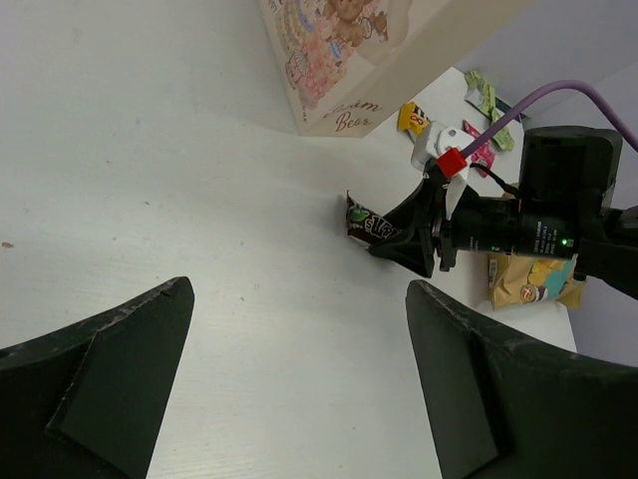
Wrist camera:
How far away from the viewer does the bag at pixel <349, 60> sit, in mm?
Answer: 395 mm
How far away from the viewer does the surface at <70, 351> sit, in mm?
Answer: 78 mm
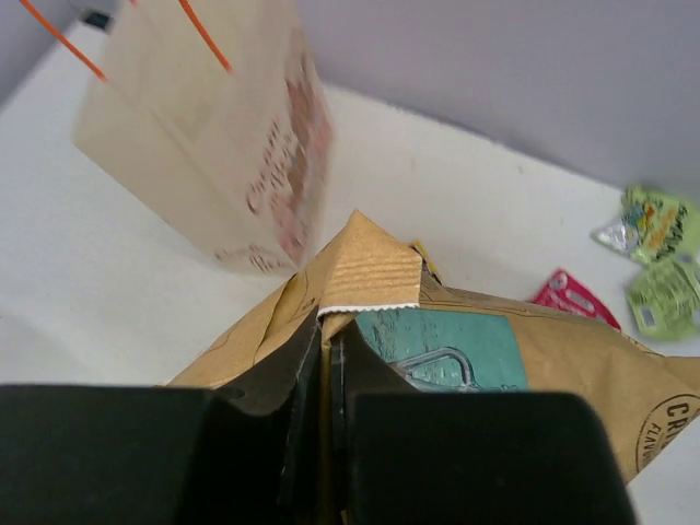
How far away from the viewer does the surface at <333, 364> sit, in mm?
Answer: 95 mm
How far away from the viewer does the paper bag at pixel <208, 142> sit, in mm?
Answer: 296 mm
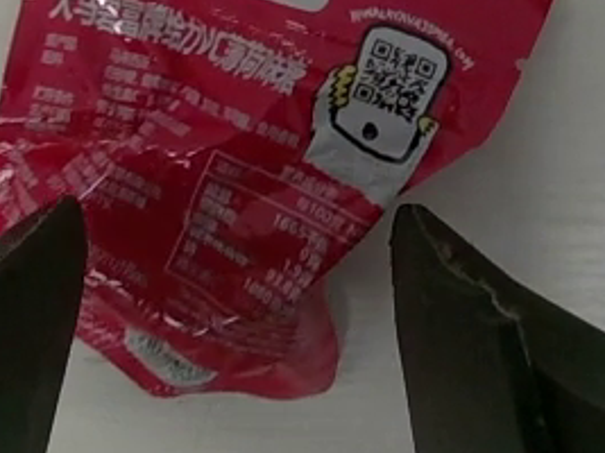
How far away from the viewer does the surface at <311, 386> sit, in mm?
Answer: 167 mm
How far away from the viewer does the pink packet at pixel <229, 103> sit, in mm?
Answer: 141 mm
